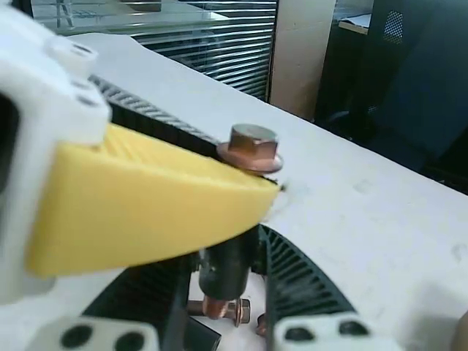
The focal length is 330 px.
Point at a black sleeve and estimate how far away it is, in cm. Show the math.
Pixel: (227, 265)
Edge pixels: (200, 260), (251, 264)
Apparent size = sqrt((251 - 200)**2 + (264 - 260)**2) = 51 px
Real size ~ 1.9 cm
Depth = focal length * real size / apparent size = 330 * 1.9 / 51 = 12.3 cm
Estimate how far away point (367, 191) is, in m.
0.382
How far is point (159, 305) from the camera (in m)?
0.088
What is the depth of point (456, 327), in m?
0.254
